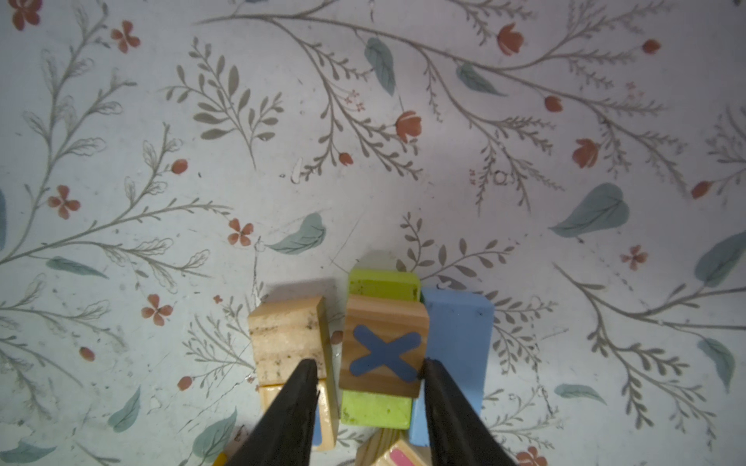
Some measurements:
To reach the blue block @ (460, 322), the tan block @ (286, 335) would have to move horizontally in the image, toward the right.
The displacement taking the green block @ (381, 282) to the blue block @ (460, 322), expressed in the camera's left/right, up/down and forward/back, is 0.032 m to the right, 0.016 m down and 0.001 m forward.
